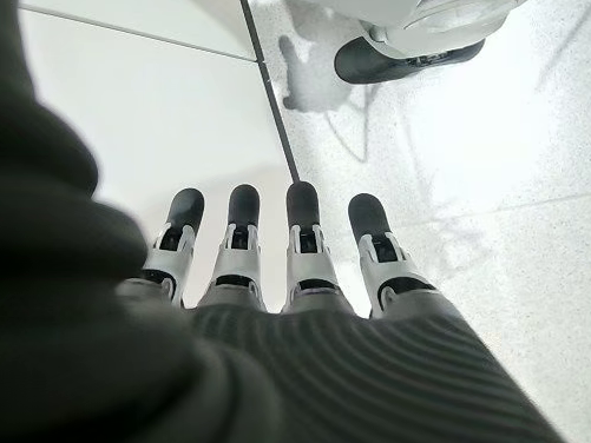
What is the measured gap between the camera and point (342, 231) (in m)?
0.59

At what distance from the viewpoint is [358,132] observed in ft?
1.79

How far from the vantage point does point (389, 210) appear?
22.36 inches

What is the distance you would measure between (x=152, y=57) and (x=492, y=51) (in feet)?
1.41

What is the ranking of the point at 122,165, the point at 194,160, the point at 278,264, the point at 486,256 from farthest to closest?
the point at 486,256, the point at 278,264, the point at 194,160, the point at 122,165

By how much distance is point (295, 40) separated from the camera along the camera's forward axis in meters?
0.53

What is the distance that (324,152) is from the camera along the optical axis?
0.56 metres

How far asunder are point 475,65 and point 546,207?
0.703 feet

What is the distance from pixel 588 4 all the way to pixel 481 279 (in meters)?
0.37

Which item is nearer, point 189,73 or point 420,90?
point 189,73

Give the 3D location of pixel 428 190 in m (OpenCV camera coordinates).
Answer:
(0.193, -0.047, 0.550)

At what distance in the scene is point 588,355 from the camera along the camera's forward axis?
1.834 feet

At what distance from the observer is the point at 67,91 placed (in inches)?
7.73

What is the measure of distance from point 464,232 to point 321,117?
270 millimetres

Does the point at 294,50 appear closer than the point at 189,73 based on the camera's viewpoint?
No

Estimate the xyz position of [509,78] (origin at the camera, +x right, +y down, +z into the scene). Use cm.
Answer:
(27.2, -18.6, 48.7)

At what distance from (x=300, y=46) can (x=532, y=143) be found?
0.34m

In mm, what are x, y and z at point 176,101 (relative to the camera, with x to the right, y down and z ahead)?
(-105, -107, 296)

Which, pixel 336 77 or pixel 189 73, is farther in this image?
pixel 336 77

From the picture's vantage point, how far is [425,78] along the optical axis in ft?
1.67

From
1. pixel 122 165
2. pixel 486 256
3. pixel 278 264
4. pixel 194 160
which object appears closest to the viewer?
pixel 122 165

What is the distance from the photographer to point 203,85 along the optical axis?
34.1 centimetres

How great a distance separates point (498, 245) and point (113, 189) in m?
0.53
